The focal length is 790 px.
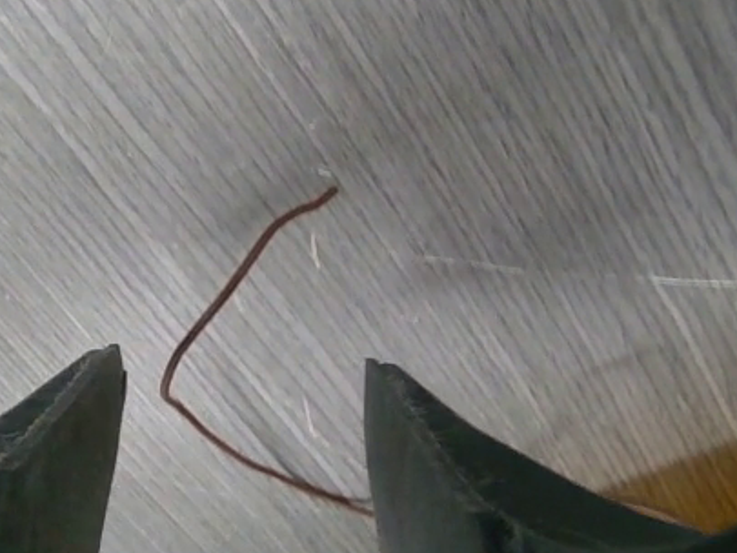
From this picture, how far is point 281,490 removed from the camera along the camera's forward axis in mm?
210

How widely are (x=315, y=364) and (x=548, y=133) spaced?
7.4 cm

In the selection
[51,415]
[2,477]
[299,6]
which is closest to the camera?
[2,477]

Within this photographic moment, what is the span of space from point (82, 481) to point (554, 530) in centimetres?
6.9

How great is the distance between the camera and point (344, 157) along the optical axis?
158mm

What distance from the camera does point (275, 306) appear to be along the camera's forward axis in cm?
17.9

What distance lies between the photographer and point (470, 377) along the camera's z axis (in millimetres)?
185

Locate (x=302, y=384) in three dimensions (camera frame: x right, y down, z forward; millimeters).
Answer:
(-16, 26, 190)

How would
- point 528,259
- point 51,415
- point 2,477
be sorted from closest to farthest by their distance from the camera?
point 2,477 < point 51,415 < point 528,259

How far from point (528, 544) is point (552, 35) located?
0.104 m

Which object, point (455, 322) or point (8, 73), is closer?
point (8, 73)

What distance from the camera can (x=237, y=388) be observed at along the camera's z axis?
0.193 meters

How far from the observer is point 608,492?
0.651 ft

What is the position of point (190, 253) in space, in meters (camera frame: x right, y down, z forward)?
(-0.040, -0.005, 0.174)

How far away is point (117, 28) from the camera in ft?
0.485

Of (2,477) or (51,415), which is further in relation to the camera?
(51,415)

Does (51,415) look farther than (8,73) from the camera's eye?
No

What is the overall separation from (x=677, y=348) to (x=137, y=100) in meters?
0.124

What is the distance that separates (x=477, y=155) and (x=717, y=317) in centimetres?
6.1

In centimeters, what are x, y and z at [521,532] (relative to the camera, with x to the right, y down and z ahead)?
(1.3, 2.2, 6.9)

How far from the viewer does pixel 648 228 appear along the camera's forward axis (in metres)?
0.161

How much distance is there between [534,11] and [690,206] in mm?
49

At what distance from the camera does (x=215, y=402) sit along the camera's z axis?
0.644 ft
